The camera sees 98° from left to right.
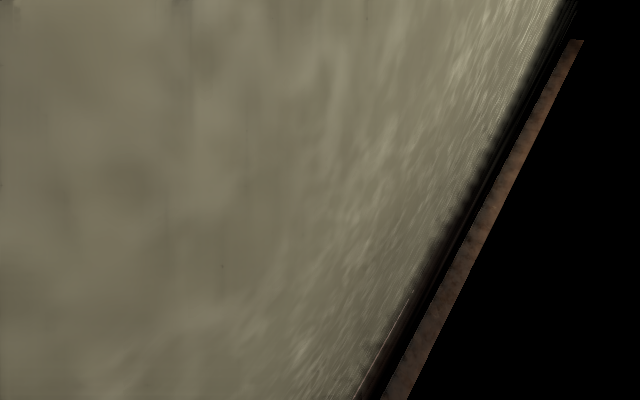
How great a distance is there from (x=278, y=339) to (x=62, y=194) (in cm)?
23.5

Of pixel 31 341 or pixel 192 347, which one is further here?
pixel 192 347

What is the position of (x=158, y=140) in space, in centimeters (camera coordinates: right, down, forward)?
(-5.8, -2.1, 10.1)

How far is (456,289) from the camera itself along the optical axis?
5.084ft

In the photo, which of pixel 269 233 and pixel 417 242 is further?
pixel 417 242

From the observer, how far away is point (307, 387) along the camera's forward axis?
460mm

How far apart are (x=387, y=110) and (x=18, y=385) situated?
26.7 centimetres

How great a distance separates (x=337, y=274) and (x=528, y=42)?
1.06 meters

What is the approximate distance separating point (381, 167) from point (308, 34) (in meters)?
0.18

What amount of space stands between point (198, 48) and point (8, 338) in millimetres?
113

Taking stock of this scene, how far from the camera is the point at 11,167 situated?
0.243 ft

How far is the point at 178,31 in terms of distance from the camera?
0.301 feet

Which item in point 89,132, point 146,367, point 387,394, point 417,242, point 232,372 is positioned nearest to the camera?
point 89,132

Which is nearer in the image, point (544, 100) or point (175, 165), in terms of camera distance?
point (175, 165)

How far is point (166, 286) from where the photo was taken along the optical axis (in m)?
0.13

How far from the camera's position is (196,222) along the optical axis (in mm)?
131

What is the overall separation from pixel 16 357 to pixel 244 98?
0.401 feet

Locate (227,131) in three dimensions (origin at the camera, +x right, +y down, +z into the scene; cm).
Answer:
(-4.1, -3.0, 12.4)

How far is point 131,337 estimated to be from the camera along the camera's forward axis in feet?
0.42

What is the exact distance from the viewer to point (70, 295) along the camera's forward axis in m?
0.10

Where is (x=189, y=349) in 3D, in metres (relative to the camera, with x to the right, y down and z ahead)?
(-0.078, 0.089, 0.168)

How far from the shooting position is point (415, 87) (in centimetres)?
28.2

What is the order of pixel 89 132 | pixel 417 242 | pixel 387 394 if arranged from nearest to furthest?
pixel 89 132
pixel 417 242
pixel 387 394
